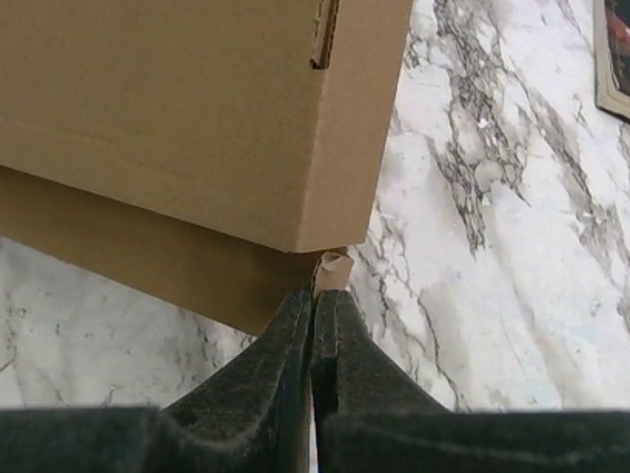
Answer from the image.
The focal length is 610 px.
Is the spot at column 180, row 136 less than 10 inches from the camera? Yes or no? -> yes
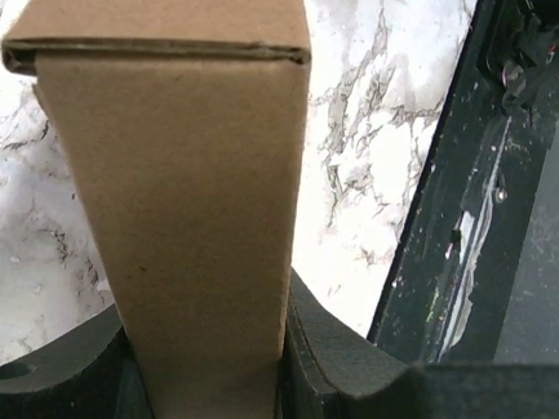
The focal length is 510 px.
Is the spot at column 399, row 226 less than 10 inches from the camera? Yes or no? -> no
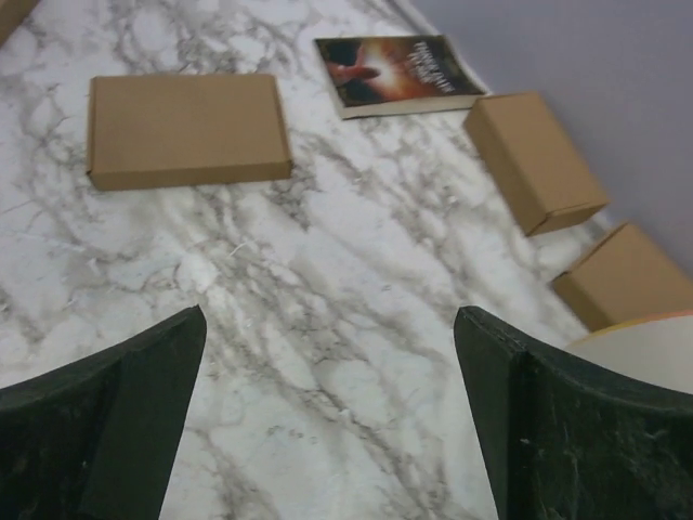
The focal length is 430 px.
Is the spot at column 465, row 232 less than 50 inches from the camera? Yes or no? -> yes
